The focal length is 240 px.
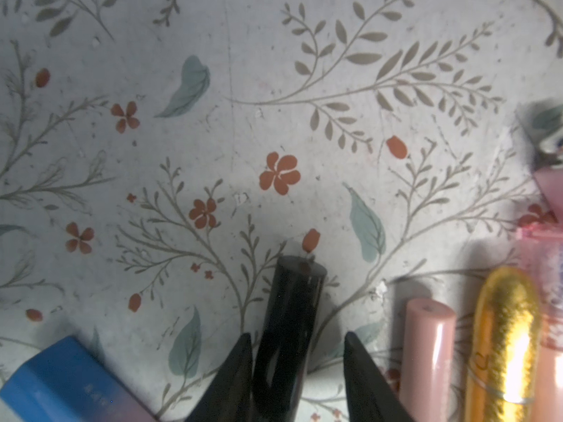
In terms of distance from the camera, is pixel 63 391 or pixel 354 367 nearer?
pixel 354 367

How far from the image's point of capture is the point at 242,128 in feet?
0.32

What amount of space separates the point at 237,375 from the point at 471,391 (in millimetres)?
91

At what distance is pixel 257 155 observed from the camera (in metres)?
0.10

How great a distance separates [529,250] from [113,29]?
0.590 ft

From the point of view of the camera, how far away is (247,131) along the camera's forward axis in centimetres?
9.6

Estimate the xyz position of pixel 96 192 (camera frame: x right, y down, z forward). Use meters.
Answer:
(-0.078, -0.008, 0.106)

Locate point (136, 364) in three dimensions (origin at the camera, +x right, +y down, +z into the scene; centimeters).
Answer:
(-6.6, 6.5, 11.2)

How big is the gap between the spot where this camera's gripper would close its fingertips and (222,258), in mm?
44

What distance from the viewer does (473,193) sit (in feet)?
0.29

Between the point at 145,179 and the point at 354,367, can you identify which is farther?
the point at 145,179

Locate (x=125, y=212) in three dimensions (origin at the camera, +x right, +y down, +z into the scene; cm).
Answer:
(-6.7, 0.1, 10.5)

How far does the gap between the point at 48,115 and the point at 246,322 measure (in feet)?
0.38

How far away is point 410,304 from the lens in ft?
0.29

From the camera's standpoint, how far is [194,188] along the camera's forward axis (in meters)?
0.10

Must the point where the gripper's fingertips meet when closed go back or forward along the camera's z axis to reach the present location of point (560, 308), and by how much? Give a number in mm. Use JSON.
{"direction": "back", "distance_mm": 17}

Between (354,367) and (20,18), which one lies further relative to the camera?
(20,18)

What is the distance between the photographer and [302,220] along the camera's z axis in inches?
3.82

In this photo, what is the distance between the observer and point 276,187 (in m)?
0.10

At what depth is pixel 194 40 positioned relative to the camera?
0.10 metres

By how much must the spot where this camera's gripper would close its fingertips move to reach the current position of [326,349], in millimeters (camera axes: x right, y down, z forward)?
(14, 5, 6)

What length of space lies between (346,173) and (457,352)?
0.281 ft

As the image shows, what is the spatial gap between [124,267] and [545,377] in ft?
0.56

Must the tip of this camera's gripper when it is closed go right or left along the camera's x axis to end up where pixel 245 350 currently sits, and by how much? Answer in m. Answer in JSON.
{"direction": "left", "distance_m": 0.019}

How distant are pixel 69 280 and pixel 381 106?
0.15m
